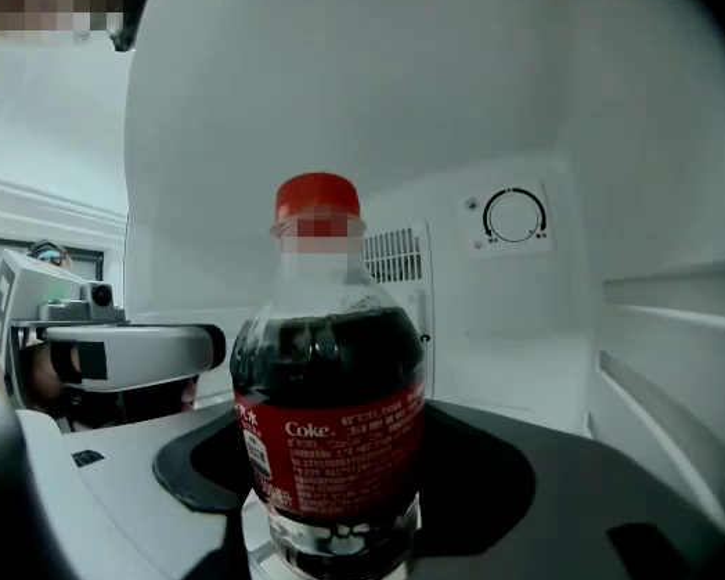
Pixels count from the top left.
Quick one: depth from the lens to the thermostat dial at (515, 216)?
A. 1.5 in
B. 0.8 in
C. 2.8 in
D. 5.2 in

D

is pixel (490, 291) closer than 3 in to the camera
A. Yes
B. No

B

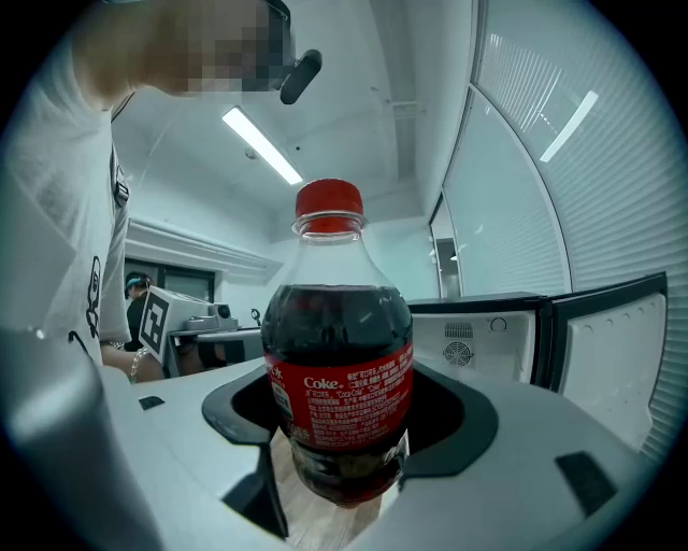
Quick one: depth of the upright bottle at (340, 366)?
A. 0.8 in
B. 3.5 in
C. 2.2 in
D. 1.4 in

C

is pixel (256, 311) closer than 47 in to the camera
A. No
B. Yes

A

